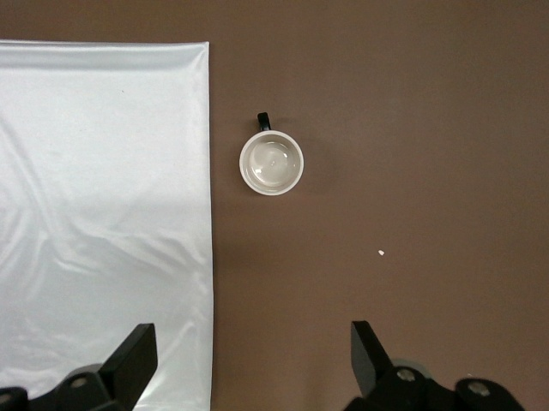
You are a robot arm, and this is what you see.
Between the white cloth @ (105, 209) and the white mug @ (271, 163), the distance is 31.2 centimeters.
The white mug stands 5.2 centimeters high.
